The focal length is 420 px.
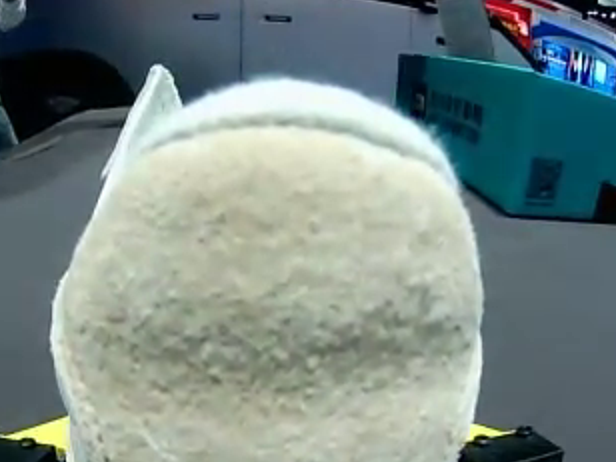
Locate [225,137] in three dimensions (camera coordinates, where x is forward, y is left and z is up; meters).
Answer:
(0.044, 0.009, 0.010)

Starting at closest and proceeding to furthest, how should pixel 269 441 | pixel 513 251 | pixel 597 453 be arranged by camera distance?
pixel 269 441
pixel 597 453
pixel 513 251

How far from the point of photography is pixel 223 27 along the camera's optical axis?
225.6 centimetres

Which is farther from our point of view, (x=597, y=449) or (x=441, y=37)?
(x=441, y=37)

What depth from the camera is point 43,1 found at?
198.9 cm

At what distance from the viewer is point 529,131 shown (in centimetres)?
34.9

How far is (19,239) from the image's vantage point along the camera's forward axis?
266 mm

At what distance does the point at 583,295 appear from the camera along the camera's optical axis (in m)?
0.25

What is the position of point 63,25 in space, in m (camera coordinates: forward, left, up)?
(2.063, 1.442, 1.304)

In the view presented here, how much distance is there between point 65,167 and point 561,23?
5942 millimetres

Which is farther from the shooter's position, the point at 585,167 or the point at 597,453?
the point at 585,167

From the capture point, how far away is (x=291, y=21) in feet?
7.60

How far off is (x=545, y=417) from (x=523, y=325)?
0.237 ft

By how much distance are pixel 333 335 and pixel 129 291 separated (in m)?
0.02

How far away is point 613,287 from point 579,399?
0.15 m

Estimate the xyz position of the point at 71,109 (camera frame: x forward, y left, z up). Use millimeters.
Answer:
(2227, 1416, 775)

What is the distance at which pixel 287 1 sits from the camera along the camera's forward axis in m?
2.27

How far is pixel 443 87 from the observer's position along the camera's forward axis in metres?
0.51

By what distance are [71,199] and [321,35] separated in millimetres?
2356

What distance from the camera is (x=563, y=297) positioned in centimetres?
25.0

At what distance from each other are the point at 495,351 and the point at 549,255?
0.516 ft

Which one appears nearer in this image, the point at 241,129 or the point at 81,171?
the point at 241,129

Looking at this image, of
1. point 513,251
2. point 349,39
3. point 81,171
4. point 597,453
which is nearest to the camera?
point 597,453
